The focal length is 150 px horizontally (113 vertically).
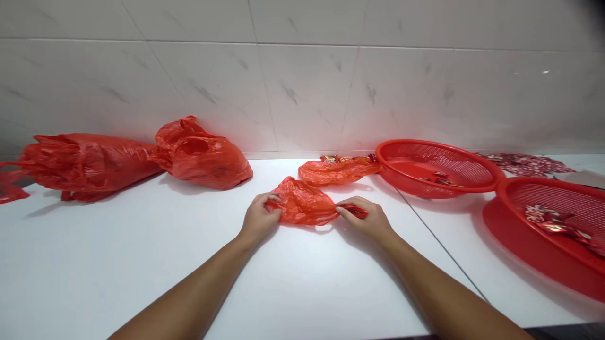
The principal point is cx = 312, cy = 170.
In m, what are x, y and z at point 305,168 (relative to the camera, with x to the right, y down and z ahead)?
(-0.025, -0.009, 0.564)

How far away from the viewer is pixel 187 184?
0.509 m

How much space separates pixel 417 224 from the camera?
1.304 feet

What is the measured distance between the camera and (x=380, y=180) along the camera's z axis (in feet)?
1.769

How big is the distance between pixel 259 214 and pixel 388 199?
381mm

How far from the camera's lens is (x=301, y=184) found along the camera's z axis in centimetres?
46.2

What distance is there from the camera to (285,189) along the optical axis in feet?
1.459

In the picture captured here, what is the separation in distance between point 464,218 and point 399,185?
192 millimetres

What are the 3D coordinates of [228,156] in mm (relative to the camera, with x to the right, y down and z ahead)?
(-244, -53, 436)

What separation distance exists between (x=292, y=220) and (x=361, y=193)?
24.6 cm

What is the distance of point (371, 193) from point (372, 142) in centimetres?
29.2

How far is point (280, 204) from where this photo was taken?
41.3 centimetres

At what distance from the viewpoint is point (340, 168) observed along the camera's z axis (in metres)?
0.565

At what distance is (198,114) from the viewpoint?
484 millimetres

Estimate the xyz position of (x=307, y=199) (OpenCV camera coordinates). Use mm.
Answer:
(-12, 113, 434)

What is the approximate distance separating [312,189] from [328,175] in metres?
0.141

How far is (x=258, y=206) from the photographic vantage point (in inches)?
13.39
